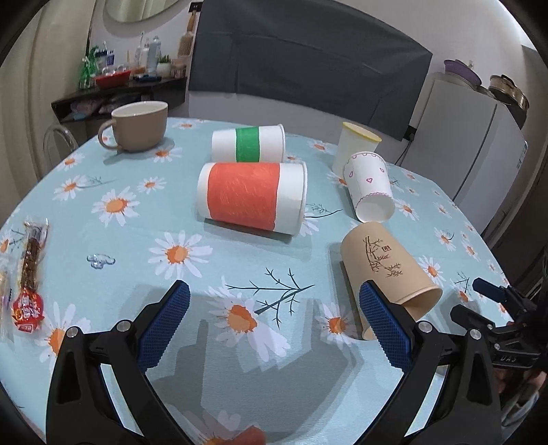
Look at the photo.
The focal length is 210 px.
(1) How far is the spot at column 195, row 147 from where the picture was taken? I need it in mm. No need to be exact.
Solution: 318 mm from the camera.
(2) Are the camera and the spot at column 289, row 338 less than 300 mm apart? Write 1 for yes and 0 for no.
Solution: 1
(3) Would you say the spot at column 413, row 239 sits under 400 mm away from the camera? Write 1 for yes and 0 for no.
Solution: 1
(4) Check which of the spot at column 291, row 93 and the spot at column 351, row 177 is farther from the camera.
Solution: The spot at column 291, row 93 is further away.
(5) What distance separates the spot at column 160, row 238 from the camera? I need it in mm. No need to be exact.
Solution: Roughly 169 mm.
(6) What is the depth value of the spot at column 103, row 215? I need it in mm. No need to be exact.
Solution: Close to 168 mm.
